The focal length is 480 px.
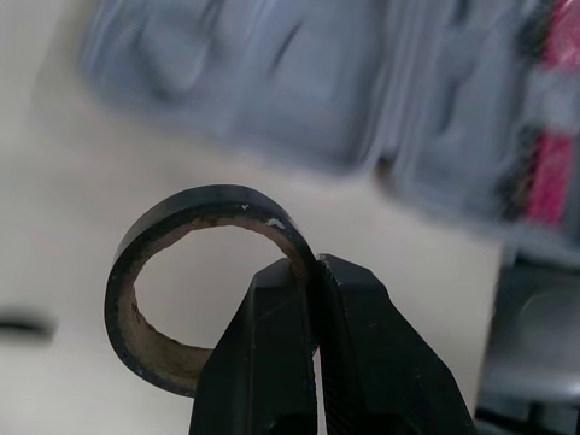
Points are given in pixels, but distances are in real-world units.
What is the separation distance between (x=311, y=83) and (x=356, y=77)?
2.1 cm

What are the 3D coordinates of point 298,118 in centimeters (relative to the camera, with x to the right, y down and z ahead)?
(0.3, -4.1, 20.0)

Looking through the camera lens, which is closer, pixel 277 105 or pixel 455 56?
pixel 277 105

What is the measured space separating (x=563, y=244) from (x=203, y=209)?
197mm

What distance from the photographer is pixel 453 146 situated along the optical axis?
223 millimetres

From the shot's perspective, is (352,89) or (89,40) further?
(352,89)

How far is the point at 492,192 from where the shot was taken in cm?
22.7

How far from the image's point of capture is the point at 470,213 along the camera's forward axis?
0.202 metres

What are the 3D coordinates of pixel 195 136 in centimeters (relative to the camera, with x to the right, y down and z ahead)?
(-3.8, -3.3, 19.0)

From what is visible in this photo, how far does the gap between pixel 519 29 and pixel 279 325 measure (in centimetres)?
23.3

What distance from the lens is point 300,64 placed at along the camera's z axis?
20.5 cm

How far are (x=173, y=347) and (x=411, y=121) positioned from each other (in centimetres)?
15.2

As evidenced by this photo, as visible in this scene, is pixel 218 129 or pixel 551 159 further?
pixel 551 159

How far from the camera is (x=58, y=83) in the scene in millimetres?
178

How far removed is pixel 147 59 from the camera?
183 mm

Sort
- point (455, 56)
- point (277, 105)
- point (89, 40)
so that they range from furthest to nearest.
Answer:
point (455, 56) → point (277, 105) → point (89, 40)

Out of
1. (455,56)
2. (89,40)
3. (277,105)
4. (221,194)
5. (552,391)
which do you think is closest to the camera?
(221,194)

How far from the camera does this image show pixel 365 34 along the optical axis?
216mm

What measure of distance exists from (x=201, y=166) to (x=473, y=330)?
0.142 m

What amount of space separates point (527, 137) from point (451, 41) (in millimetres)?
58

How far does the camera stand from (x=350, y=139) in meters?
0.204

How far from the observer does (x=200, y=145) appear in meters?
0.191

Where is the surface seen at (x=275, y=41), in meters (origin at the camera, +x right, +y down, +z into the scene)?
(-0.006, -0.075, 0.203)
